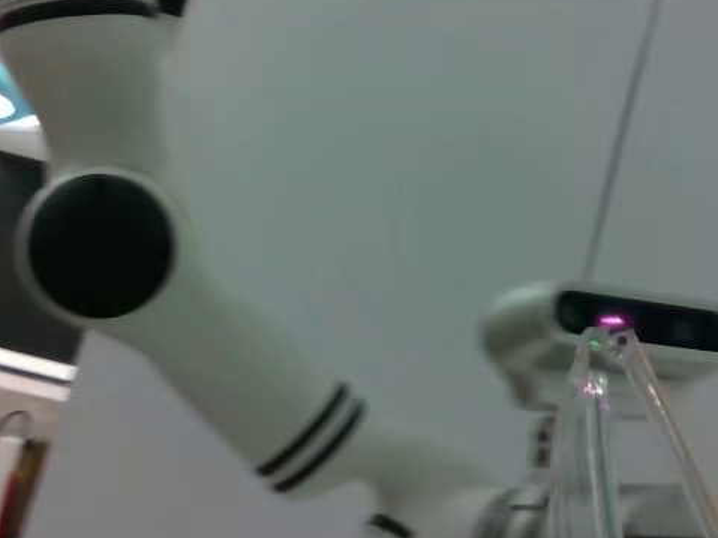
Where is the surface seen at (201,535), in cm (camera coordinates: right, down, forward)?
(-11.8, 20.1, 69.9)

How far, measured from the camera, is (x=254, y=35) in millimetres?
749

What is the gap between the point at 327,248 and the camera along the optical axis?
28.38 inches

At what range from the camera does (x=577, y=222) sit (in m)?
0.715

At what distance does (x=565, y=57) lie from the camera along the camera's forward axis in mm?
740

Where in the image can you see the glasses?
(585, 484)

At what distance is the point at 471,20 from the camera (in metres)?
0.747

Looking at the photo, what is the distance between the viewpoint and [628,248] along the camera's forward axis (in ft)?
2.332

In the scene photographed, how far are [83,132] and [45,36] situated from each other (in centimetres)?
4.3

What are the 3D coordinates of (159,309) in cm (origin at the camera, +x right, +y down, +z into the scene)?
(-8.4, 1.7, 39.0)

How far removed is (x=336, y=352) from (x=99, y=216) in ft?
1.146

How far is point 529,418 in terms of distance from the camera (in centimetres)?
70.2

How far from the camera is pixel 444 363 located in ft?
2.321

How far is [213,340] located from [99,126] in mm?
106

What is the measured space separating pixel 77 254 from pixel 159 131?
0.070m
